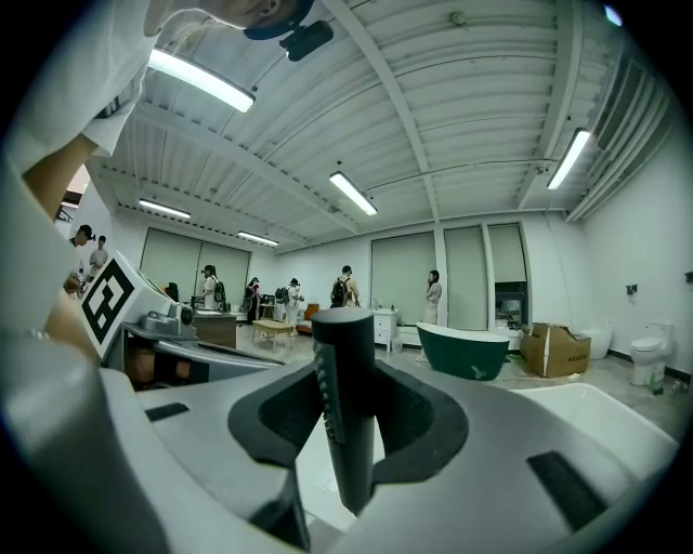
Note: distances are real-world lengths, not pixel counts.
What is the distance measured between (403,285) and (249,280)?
16.007 feet

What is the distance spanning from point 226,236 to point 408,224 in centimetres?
558.0

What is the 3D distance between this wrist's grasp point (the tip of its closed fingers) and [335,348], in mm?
37

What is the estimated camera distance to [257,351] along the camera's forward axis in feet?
8.442

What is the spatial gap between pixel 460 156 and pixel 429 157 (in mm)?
457

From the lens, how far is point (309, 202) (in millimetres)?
2807

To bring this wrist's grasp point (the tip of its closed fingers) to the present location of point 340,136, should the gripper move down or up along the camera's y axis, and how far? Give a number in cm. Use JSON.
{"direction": "up", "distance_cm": 178.1}

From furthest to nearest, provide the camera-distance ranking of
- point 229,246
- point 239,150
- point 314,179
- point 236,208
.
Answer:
1. point 229,246
2. point 236,208
3. point 314,179
4. point 239,150

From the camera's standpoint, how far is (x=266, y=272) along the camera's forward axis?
553.9cm

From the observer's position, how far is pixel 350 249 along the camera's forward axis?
4.468 metres

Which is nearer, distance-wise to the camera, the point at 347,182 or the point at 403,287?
the point at 347,182

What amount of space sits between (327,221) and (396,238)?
1793 millimetres

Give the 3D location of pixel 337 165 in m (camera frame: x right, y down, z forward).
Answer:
(-0.166, -1.661, 2.147)

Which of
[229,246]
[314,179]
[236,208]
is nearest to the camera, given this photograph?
[314,179]

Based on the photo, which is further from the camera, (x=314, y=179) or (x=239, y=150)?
(x=314, y=179)

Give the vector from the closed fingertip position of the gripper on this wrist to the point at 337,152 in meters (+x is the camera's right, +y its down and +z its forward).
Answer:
(-0.145, -1.746, 1.791)

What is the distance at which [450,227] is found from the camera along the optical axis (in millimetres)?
3217

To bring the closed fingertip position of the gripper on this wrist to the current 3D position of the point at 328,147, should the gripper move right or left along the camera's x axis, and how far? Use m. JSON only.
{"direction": "left", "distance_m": 0.255}

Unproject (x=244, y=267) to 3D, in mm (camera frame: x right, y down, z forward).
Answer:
(-3697, -315, 5218)

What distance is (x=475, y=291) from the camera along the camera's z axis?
286.2 centimetres

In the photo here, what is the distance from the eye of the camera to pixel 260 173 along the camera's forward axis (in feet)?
6.461

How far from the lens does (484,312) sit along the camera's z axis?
8.924ft

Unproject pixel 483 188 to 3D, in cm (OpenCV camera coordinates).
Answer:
(240.9, -157.2, 221.3)

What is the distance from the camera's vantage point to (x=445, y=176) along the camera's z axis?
216.0 cm

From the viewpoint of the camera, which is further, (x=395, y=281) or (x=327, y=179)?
(x=395, y=281)

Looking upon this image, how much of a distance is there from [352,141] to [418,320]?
11.580ft

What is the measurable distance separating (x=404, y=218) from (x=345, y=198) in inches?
57.18
